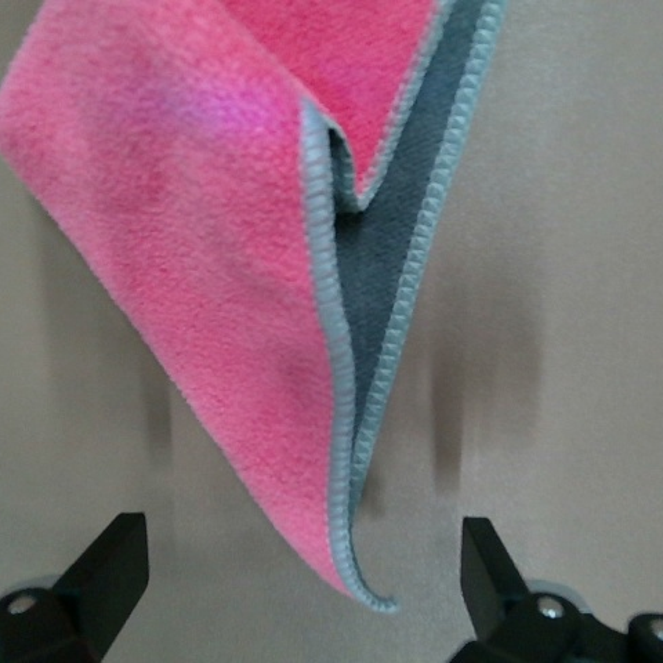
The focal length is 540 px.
(1) How far to the left or right of where the gripper is pointing is the towel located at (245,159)? A rough figure will do.
Solution: Left 1 cm
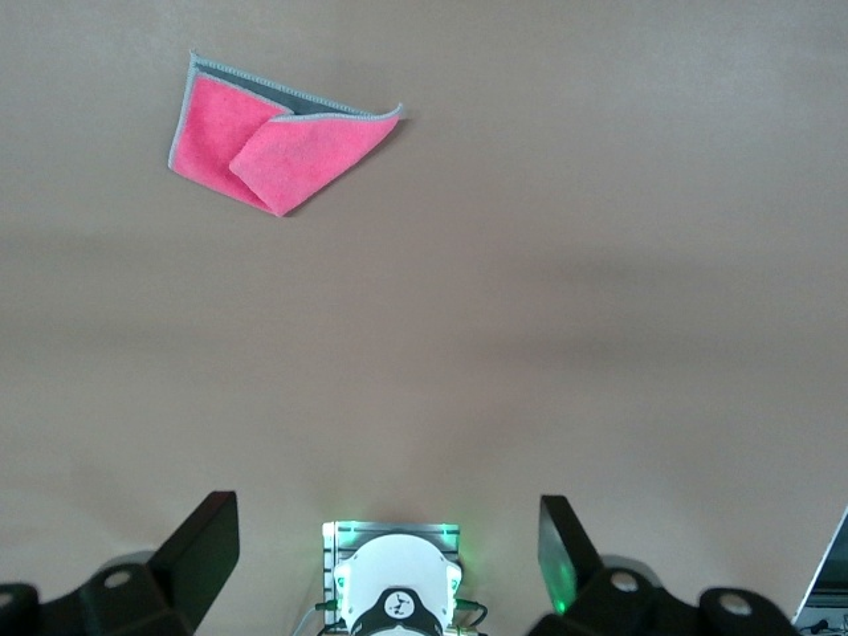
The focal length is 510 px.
(2) How far to the left or right of where the gripper is pointing is the towel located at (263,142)? A rough figure will do.
Solution: Left 14 cm
